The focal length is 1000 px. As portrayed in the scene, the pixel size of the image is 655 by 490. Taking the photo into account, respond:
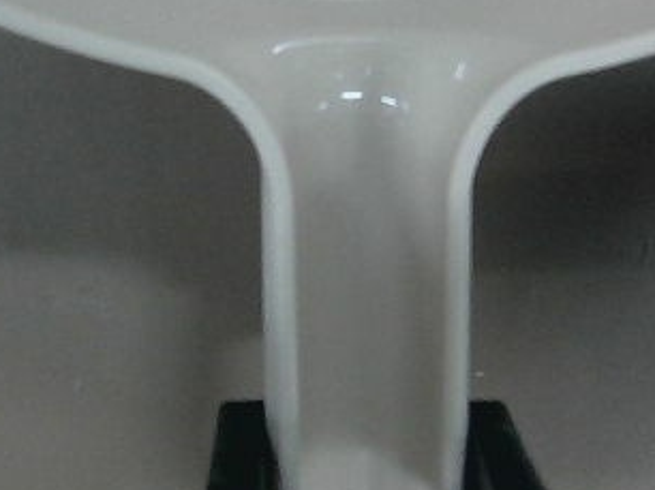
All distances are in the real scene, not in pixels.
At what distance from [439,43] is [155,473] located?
4.84 inches

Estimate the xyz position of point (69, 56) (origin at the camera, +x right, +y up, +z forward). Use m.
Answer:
(-0.052, 0.038, 0.200)

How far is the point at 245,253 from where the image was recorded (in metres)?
0.21

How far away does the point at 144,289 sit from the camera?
8.49 inches

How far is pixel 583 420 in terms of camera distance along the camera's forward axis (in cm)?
23.0

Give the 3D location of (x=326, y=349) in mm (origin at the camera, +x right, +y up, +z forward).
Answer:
(0, -17, 165)

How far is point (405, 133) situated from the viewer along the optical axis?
160 mm

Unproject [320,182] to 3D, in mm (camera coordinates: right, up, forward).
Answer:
(-1, 10, 161)

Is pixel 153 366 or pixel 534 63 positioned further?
pixel 153 366

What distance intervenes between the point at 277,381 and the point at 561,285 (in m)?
0.09

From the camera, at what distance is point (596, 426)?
0.757 feet

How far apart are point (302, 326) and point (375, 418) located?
0.065ft

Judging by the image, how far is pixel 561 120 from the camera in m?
0.21

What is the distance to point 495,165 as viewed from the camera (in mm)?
211

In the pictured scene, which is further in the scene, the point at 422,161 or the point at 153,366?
the point at 153,366

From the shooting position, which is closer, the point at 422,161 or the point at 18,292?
the point at 422,161

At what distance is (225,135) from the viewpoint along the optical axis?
0.21 m

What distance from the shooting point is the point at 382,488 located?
0.17 metres

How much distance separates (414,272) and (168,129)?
0.229 ft
